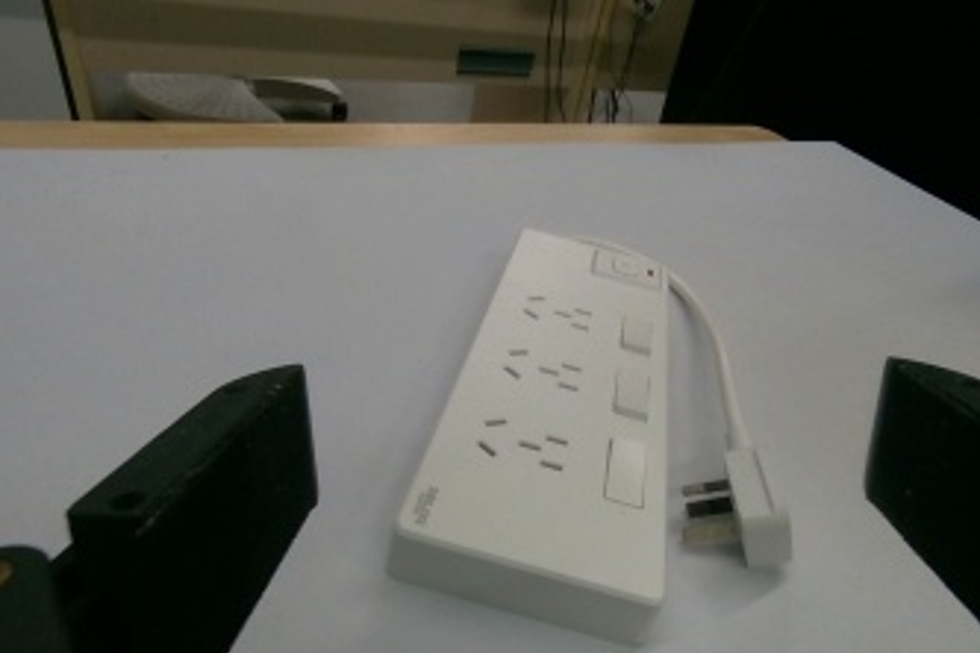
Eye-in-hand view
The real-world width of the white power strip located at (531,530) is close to 8.2 cm.
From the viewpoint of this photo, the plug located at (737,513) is 22.0 cm away.
